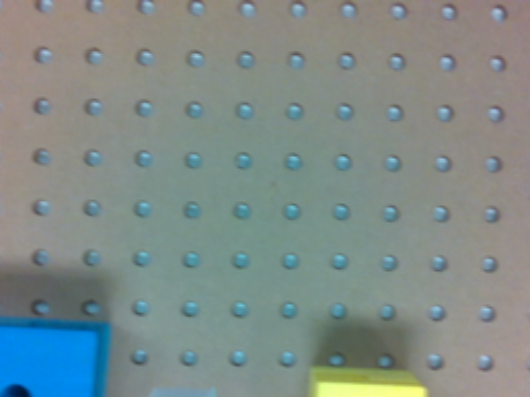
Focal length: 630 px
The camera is 12.3 inches above the tabletop.
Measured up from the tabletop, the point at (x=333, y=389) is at 1.2 inches.
